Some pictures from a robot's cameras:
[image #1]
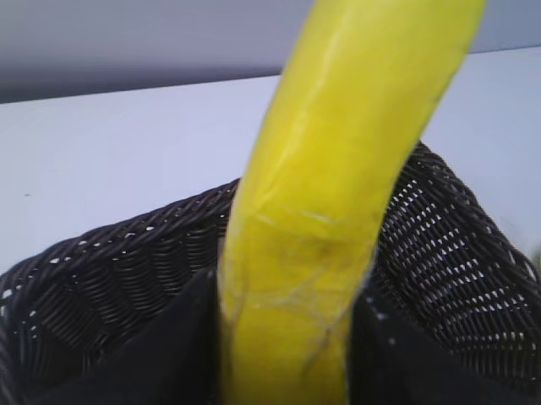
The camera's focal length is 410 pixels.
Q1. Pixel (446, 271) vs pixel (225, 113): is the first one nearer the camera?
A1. Yep

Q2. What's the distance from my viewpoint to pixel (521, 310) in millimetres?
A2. 232

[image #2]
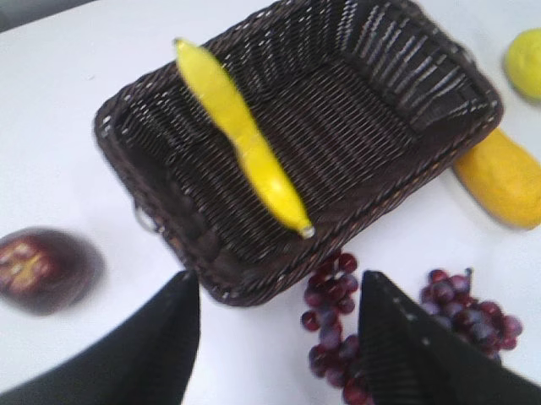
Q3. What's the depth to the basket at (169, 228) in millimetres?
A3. 291

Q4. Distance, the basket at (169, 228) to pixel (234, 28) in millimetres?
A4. 175

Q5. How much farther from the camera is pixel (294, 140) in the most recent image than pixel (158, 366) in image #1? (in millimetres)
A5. 335

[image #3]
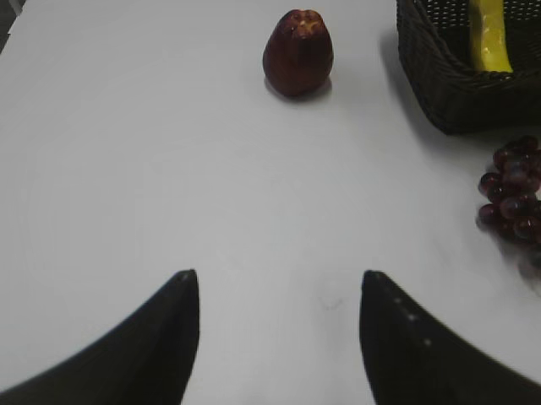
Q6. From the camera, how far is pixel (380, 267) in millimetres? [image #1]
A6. 317

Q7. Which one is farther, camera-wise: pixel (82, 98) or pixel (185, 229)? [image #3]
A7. pixel (82, 98)

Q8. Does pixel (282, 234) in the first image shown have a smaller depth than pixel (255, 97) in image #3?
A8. Yep

